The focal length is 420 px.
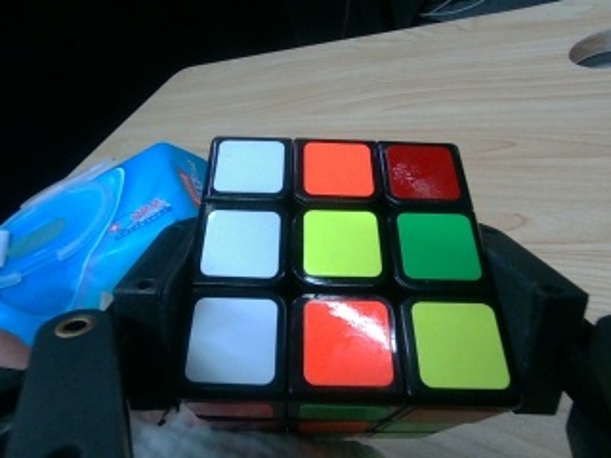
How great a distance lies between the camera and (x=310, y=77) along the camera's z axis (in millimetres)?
448

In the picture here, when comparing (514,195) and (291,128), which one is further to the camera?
(291,128)

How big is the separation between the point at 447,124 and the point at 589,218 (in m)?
0.122

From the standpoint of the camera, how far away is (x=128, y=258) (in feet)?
0.784

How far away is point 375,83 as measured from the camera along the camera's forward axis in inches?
15.18

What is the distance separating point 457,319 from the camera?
0.076m

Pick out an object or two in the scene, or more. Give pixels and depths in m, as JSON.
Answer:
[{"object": "scrambled colour cube", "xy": [340, 273], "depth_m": 0.081}]

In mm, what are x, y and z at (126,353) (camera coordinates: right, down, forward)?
(-31, 21, 69)

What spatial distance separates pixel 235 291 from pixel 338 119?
31.1 cm

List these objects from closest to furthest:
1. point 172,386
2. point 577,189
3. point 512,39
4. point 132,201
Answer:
1. point 172,386
2. point 577,189
3. point 132,201
4. point 512,39

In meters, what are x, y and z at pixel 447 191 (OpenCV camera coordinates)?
(0.031, -0.008, 0.093)

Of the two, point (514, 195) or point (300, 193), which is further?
point (514, 195)

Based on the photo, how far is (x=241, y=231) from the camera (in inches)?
3.34

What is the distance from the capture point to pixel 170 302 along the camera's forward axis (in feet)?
0.225

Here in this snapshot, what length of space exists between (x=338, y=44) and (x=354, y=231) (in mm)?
446

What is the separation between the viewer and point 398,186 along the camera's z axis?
93mm

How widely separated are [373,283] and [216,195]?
38 millimetres

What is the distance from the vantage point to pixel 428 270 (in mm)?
82
